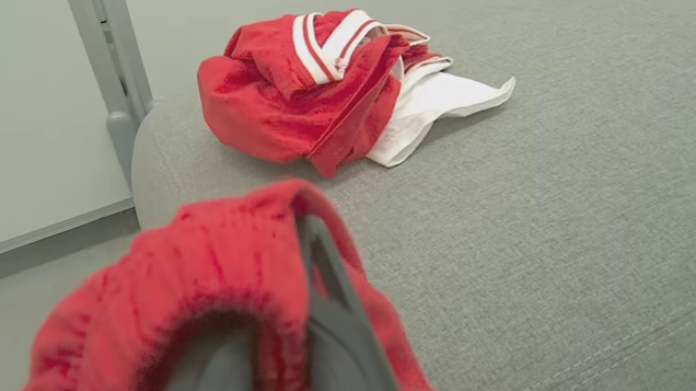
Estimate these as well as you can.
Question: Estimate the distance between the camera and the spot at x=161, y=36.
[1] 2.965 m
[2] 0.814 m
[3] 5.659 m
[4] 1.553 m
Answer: 2

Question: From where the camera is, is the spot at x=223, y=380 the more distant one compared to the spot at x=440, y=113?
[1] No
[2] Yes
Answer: 1

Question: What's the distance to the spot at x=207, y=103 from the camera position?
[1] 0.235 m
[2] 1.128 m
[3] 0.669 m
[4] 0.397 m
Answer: 4

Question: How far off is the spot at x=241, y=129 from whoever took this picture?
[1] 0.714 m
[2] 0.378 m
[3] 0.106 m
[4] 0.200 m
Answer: 2

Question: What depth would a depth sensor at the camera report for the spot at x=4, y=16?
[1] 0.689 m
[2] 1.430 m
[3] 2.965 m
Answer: 1

